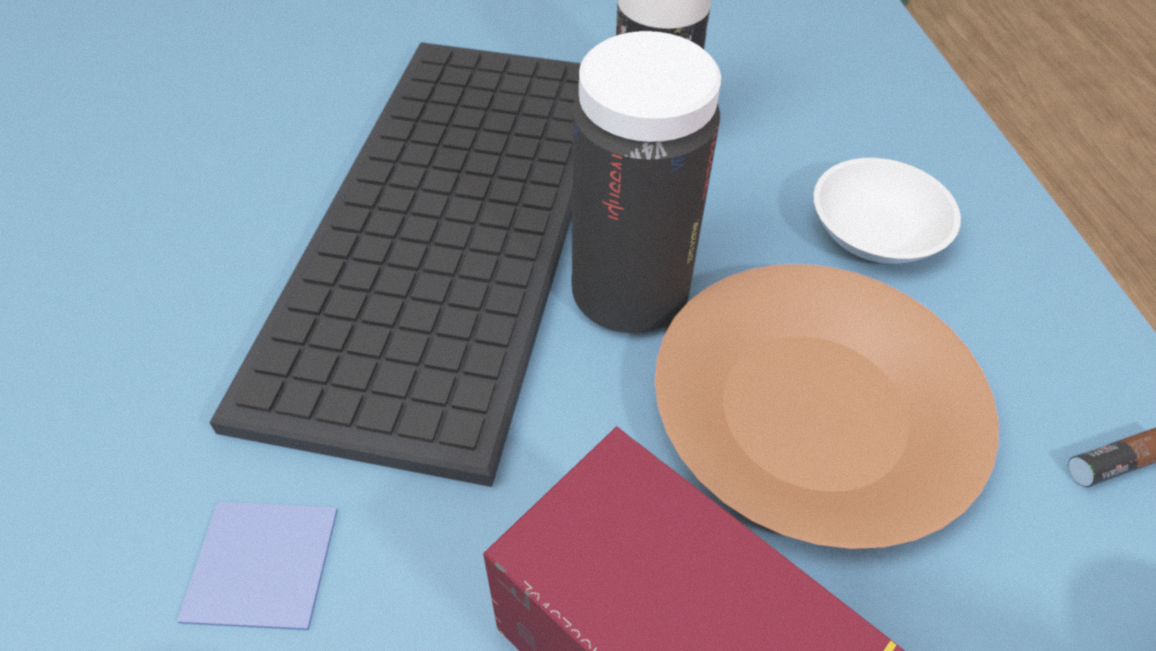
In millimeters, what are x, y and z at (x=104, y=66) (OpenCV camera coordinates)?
(-314, -172, 561)

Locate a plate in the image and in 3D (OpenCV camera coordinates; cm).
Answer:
(826,406), at (11.7, 3.8, 39.7)

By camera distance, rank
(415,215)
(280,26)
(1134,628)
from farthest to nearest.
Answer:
(280,26)
(415,215)
(1134,628)

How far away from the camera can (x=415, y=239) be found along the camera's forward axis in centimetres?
44.3

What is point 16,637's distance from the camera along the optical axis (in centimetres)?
33.1

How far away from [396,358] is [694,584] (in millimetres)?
187

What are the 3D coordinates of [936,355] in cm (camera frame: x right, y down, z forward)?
(17.0, 1.4, 40.2)

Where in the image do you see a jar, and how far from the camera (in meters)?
(641, 177), 0.340 meters

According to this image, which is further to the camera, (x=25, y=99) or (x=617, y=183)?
(x=25, y=99)

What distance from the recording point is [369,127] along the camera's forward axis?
0.525 m

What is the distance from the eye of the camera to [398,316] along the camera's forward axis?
41.4 centimetres

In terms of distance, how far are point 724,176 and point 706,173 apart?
15.0cm

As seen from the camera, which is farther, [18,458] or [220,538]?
[18,458]

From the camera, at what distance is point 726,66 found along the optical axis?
1.868 feet

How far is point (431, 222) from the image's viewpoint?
451 mm

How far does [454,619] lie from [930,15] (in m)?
2.305

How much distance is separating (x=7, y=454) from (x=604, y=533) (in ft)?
0.932

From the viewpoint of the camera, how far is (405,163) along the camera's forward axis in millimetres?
482

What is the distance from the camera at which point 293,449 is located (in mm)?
384
